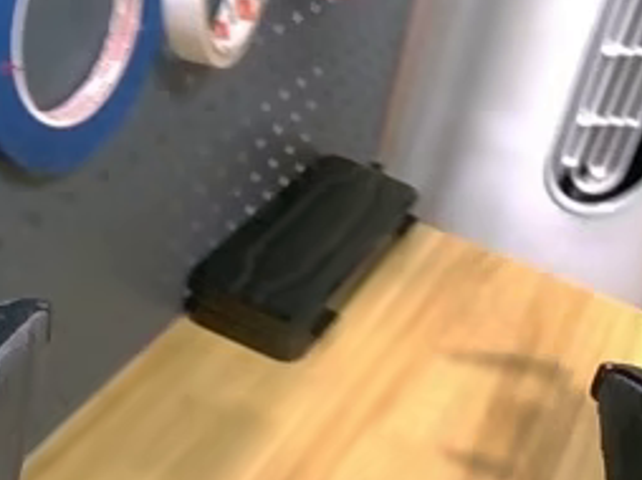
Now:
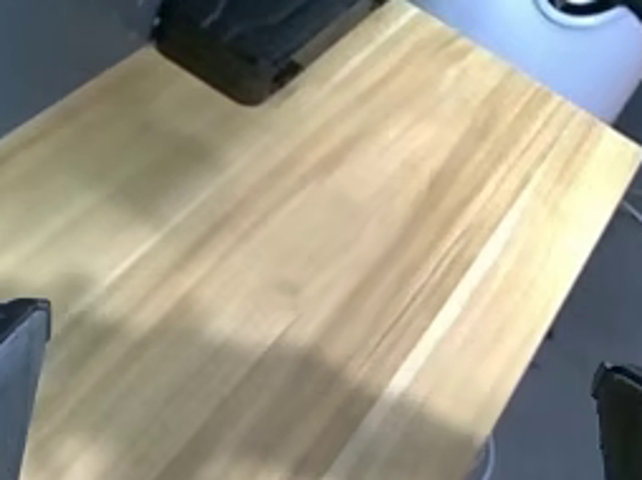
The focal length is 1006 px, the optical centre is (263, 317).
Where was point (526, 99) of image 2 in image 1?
[568, 301]
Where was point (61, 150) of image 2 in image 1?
[108, 440]
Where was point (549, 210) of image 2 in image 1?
hidden
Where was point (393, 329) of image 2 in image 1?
out of view
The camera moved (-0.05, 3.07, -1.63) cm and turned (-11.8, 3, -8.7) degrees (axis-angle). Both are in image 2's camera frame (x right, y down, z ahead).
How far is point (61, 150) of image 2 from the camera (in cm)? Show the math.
In image 1: (108, 440)
Lens distortion: small
With the camera's turn undone = (108, 440) rotated by (11.8, -3, 8.7) degrees = (53, 204)
Disparity in y = 204 - 150 = 54 px
Pixels from centre = 204 - 317 = -113 px
Depth = (focal length · move down - pixels from centre · move ahead) / disparity = (1006 · 3.07 - (-113) · (-1.63)) / 54 = (3088.42 - 184.19) / 54 = 2904.23 / 54 = 53.8 cm
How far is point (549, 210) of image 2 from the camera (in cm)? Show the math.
In image 1: hidden, so can't triangulate
Depth by eye ≈ 63.6 cm
